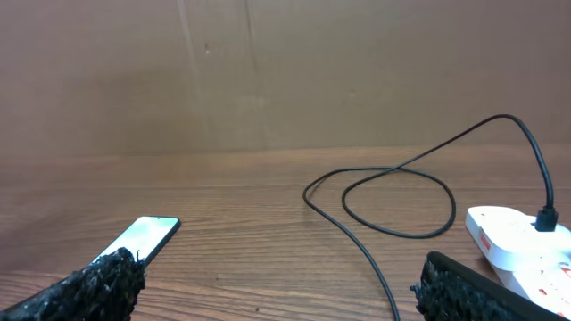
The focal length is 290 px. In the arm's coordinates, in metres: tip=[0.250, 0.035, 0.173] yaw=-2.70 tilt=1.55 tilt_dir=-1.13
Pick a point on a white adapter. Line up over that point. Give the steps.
White adapter: at (526, 253)
Spot straight below the gripper: below the image
Offset right in the image: about 0.203 m
Offset up in the image: about 0.126 m
Image right, in the arm's axes = (cos(yaw), sin(yaw)) = (cos(-2.70), sin(-2.70)) = (-0.904, -0.427)
Image up, in the arm's axes = (-sin(yaw), cos(yaw)) = (0.427, -0.904)
Move = offset right * image right + offset up * image up = 0.203 * (-0.904, -0.427) + 0.126 * (0.427, -0.904) = (-0.130, -0.201) m
Target = tip + move = (0.250, 0.035) + (-0.130, -0.201) = (0.120, -0.166) m
Distance to move = sqrt((-0.130)^2 + (-0.201)^2) = 0.239 m
Lined up to begin with (within 0.02 m)? 0.239 >= 0.02, so no
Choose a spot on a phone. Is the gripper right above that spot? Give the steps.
Phone: at (144, 239)
Spot straight below the gripper: below the image
Offset right in the image: about -0.216 m
Offset up in the image: about 0.241 m
Image right, in the arm's axes = (cos(yaw), sin(yaw)) = (cos(-2.70), sin(-2.70)) = (-0.904, -0.427)
Image up, in the arm's axes = (-sin(yaw), cos(yaw)) = (0.427, -0.904)
Move = offset right * image right + offset up * image up = -0.216 * (-0.904, -0.427) + 0.241 * (0.427, -0.904) = (0.298, -0.126) m
Target = tip + move = (0.250, 0.035) + (0.298, -0.126) = (0.548, -0.091) m
Distance to move = sqrt(0.298^2 + (-0.126)^2) = 0.324 m
Lined up (within 0.02 m)? 0.324 >= 0.02, so no
